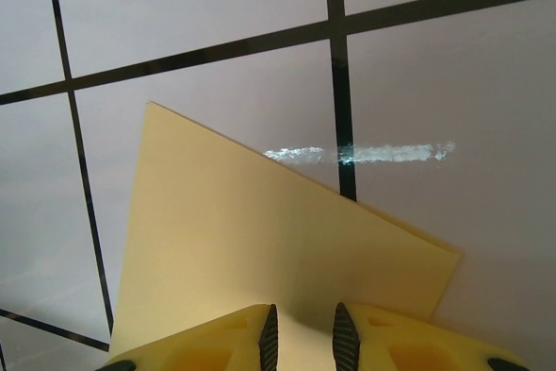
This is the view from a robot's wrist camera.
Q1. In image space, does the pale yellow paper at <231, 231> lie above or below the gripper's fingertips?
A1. Above

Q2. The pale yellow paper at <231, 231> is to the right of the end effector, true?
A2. No

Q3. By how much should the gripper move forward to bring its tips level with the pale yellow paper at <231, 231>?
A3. 0.8 inches

